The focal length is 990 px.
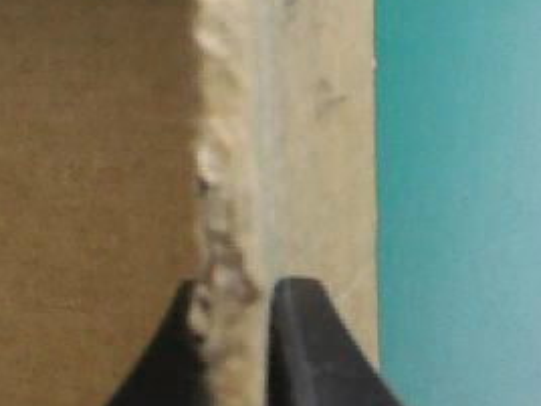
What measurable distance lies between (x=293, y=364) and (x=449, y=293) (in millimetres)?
412

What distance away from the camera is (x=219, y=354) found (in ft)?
0.325

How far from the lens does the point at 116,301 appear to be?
0.220m

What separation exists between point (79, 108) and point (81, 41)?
1.4 cm

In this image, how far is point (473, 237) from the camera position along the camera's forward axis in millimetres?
515

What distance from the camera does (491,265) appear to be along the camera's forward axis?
1.653 feet

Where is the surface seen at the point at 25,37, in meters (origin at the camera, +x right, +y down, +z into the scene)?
(-0.054, -0.036, 0.214)

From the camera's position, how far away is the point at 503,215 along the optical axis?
517 mm

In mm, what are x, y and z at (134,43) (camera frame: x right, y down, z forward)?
(-29, -33, 207)

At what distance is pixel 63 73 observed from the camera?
0.213m

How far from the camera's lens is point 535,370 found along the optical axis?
47.3 centimetres

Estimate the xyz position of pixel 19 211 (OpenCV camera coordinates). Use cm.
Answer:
(-5.6, 0.2, 22.3)

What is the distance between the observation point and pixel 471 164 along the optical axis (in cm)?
53.7

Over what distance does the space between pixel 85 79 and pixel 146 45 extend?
0.053 ft

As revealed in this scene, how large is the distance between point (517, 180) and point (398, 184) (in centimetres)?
6.1

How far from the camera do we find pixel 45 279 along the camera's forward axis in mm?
224
